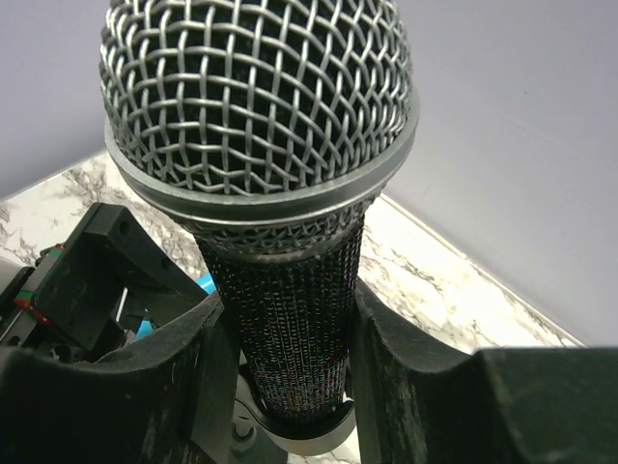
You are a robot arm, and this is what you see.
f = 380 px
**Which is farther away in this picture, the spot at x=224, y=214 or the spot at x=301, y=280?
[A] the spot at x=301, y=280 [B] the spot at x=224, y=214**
[A]

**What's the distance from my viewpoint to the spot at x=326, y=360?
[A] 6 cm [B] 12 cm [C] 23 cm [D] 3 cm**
[B]

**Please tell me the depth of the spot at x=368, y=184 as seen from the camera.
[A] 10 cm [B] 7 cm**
[B]

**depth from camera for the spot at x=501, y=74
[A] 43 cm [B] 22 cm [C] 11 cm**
[A]

